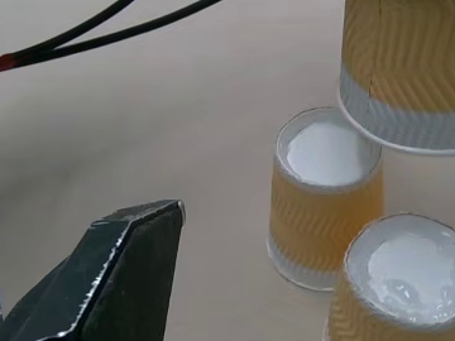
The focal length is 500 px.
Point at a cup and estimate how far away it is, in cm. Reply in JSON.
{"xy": [326, 174], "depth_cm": 23.1}
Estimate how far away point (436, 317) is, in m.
0.186
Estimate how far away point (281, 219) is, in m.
0.258
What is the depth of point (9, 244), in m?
0.305
